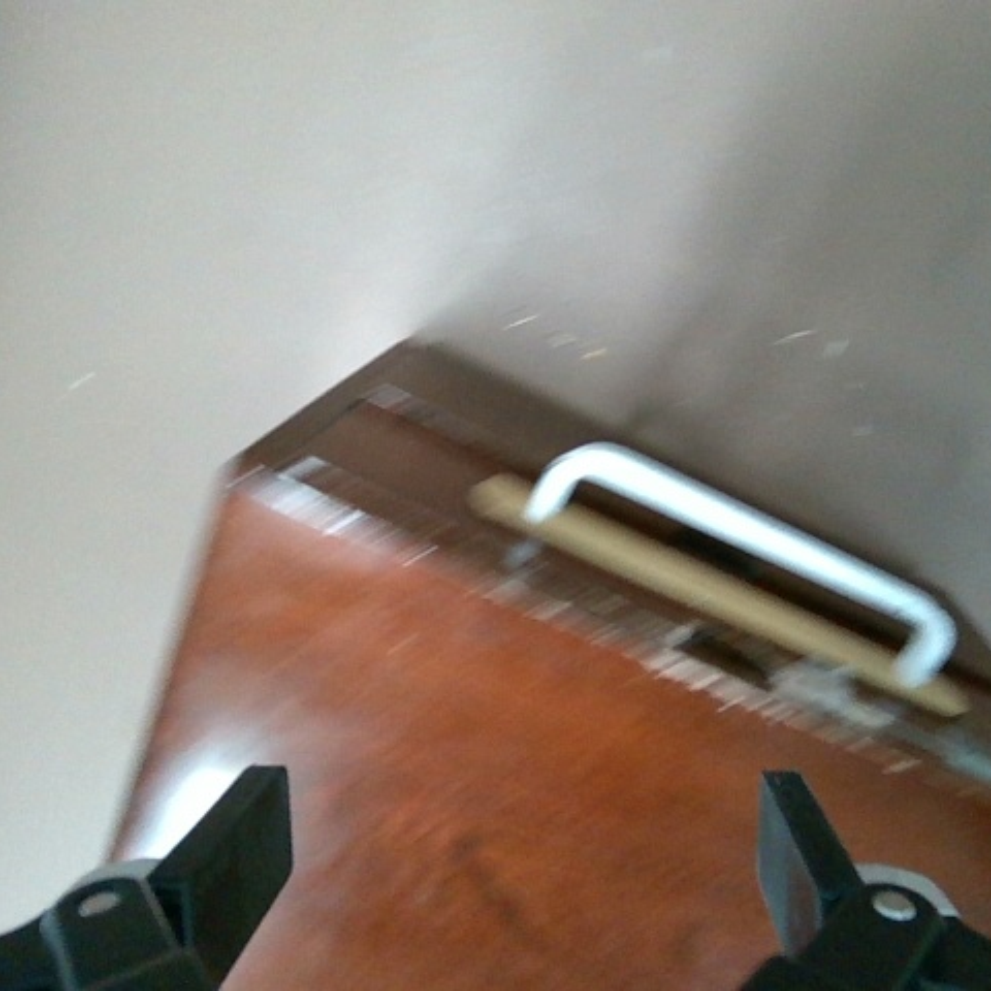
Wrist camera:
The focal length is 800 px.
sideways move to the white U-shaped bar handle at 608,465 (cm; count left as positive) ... -2.5
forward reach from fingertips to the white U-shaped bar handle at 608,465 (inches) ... 4.7
